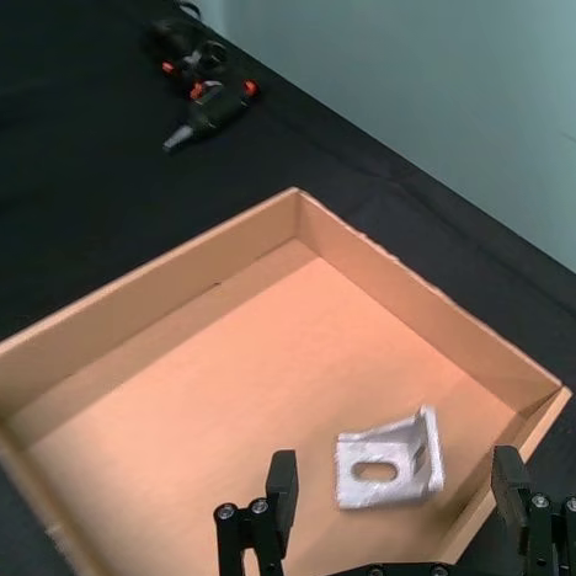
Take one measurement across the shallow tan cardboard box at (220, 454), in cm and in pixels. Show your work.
Actual span ≈ 20.8 cm
Endpoints: (56, 544), (473, 318)
Span in the image = sqrt((473 - 56)^2 + (544 - 318)^2) = 474 px
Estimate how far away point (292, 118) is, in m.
0.423
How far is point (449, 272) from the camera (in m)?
0.336
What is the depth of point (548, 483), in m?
0.252
